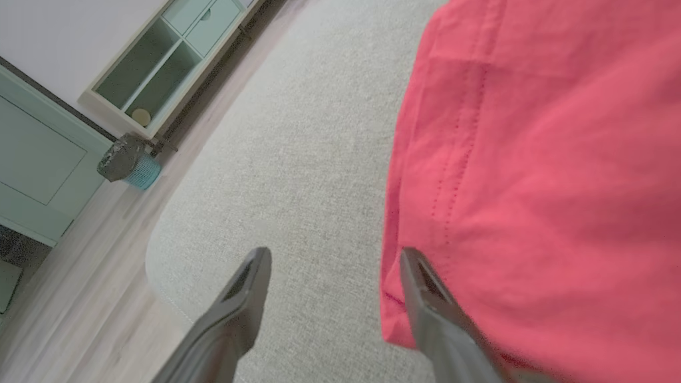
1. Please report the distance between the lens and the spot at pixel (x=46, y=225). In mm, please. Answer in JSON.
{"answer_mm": 2495}
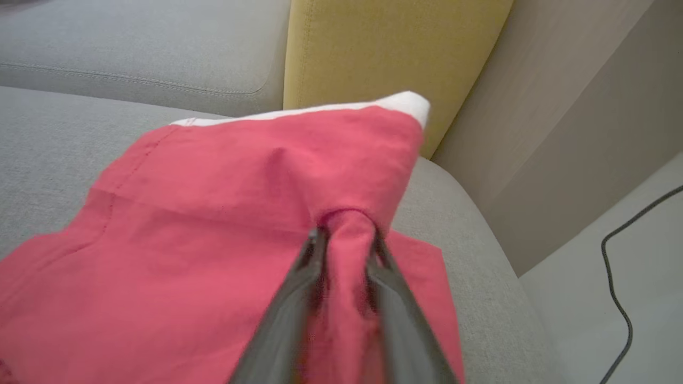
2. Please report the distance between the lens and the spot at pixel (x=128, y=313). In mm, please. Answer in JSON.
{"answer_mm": 117}
